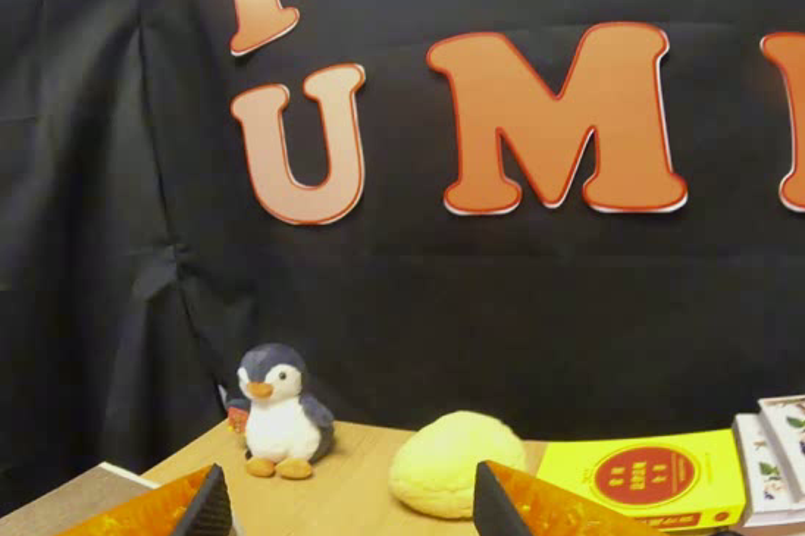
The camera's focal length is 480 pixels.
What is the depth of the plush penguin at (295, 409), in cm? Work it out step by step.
Actual size ≈ 11.9 cm
Edges: (248, 414), (324, 407)
Apparent size = √((324 − 248)² + (414 − 407)²) = 76 px
Depth = focal length × actual size / apparent size = 480 × 11.9 / 76 = 75.2 cm
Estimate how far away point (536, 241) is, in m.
0.721
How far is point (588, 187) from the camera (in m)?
0.659
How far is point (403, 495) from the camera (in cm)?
54.6
